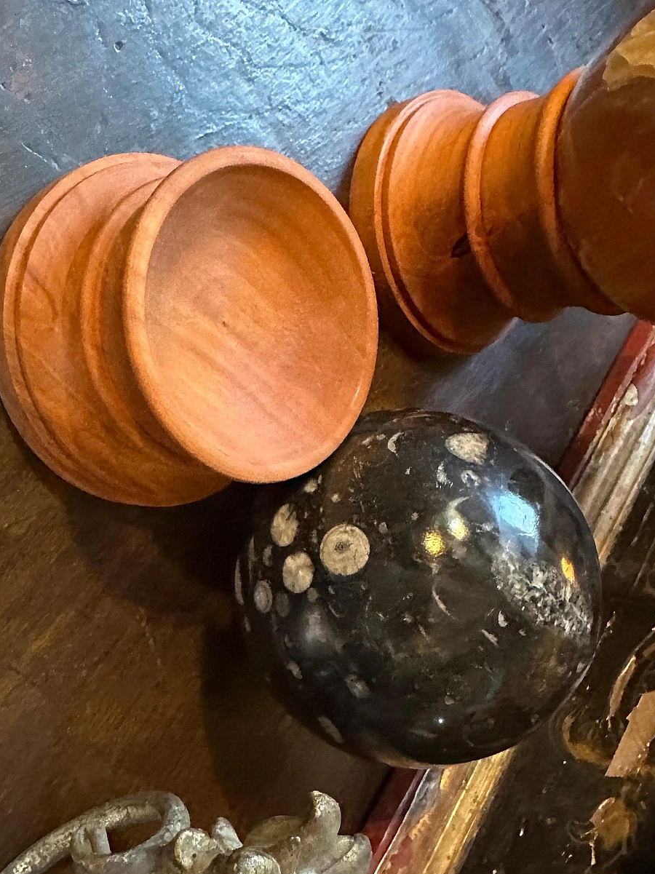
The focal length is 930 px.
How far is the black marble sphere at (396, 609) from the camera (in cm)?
22.6
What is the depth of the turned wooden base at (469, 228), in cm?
28.0
